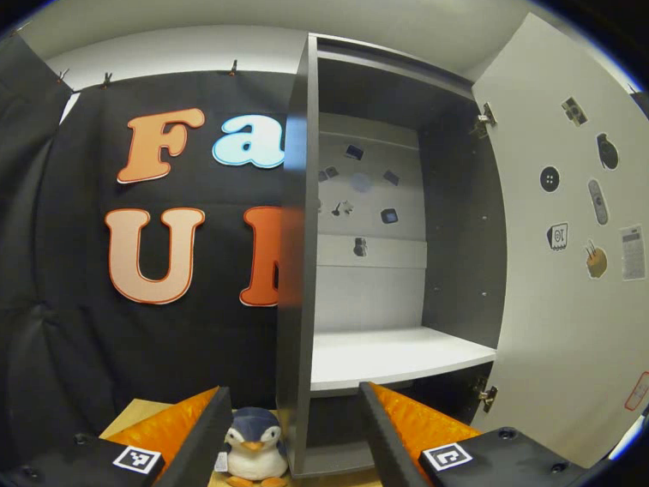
**Camera distance of the penguin plush seen at [255, 452]? I need it in centimeters. Number only.**
32.8

**what depth is the surface at [212, 69] at
I need it in centimeters. Number only.**
78.6

**Seen from the camera, which is farther off, the surface at [266, 303] or the surface at [379, 74]?**
surface at [266, 303]

